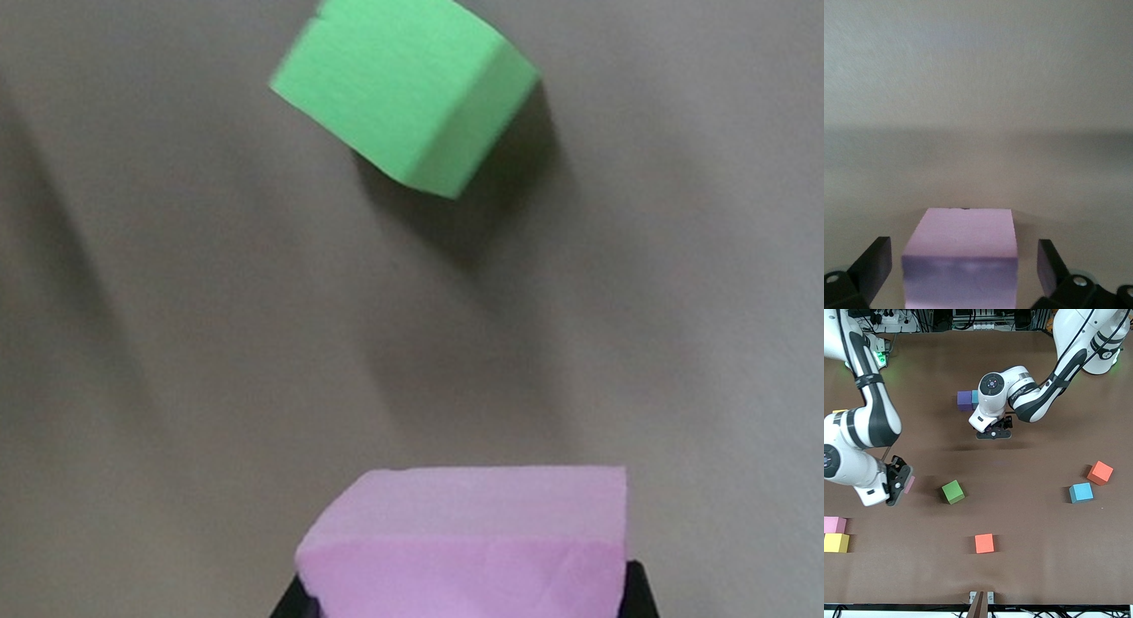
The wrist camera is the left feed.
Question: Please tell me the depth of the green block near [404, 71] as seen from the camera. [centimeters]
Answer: 26.0 centimeters.

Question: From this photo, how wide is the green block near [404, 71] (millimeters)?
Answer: 79 millimeters.

